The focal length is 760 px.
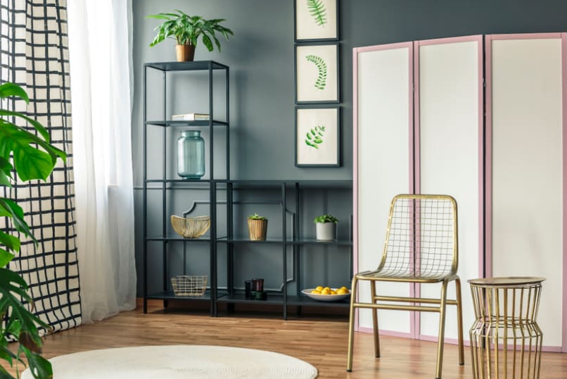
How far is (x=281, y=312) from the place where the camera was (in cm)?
529

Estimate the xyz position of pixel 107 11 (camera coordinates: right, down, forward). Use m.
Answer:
(-1.22, -1.24, 5.30)

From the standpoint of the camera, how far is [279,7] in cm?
533

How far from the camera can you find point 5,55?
424cm

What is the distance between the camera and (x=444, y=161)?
4.29 m

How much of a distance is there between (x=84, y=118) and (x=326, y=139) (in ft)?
5.28

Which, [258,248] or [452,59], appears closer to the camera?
[452,59]

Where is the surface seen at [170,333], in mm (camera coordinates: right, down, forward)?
(-686, 875, 4594)

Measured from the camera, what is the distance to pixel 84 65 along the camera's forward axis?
193 inches

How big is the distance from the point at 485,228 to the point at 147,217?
252cm

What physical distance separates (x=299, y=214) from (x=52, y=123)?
1756 millimetres

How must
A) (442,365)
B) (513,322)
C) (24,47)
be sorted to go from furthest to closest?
(24,47)
(442,365)
(513,322)

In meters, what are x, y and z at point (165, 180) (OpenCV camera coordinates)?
(-0.82, -0.06, 5.25)

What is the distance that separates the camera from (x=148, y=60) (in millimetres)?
5640

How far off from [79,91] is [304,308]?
82.9 inches

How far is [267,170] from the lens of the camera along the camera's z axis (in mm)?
5360

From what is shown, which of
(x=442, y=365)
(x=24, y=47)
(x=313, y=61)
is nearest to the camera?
(x=442, y=365)

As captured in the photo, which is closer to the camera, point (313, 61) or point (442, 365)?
point (442, 365)

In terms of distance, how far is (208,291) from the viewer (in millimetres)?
5507

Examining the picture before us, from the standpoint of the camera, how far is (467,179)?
4221 mm

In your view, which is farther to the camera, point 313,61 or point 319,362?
point 313,61

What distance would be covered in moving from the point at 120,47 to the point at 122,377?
2.74 meters

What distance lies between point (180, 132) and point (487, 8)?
2.30m
